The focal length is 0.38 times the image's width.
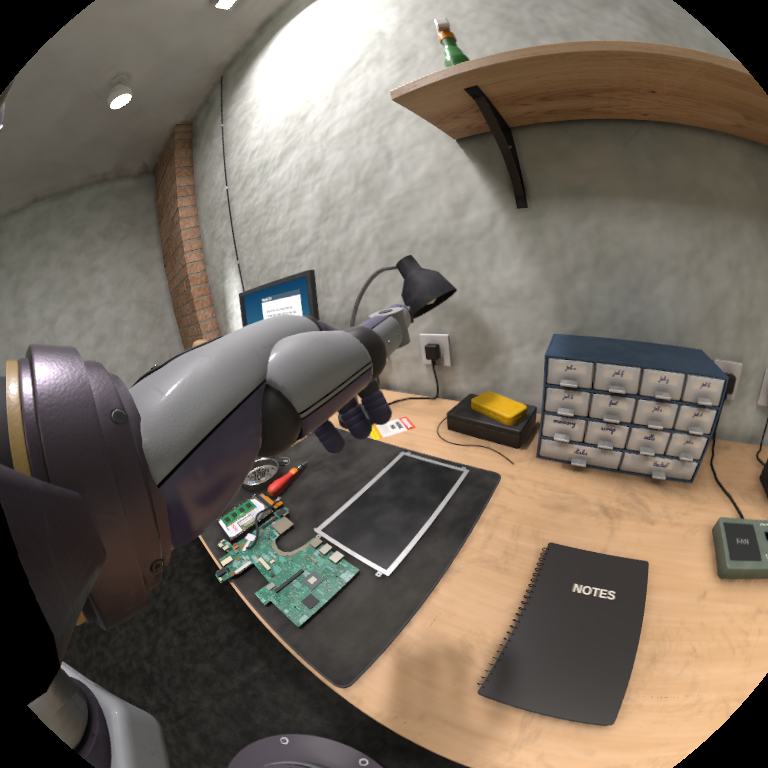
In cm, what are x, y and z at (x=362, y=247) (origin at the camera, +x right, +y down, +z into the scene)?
(-6.0, -38.0, 74.5)

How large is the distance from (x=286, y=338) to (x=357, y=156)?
0.806 metres

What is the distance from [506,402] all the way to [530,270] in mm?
279

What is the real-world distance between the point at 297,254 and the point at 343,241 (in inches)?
9.22

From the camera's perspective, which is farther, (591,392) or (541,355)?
(541,355)

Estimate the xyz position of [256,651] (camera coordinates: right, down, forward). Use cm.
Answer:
(-47.7, 100.0, 67.6)

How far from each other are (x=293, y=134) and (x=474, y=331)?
2.965 ft

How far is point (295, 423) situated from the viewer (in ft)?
0.272

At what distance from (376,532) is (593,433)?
1.232ft

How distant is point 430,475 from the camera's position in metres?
0.478

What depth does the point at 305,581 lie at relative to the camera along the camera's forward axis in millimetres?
304

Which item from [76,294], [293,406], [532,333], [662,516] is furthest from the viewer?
[76,294]

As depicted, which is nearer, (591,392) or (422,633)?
(422,633)

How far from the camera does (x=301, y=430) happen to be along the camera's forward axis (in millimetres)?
90

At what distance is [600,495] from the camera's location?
0.341m

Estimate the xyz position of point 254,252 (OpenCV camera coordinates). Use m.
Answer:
(-0.558, -0.566, 1.074)

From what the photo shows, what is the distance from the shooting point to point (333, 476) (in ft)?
1.712

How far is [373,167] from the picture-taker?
2.012 feet

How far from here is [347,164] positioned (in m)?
0.651

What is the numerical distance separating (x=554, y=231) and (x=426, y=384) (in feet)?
1.684

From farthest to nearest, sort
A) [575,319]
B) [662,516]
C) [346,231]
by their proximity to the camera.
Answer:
[346,231] → [575,319] → [662,516]

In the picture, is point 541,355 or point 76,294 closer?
point 541,355

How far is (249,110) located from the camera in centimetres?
75.5
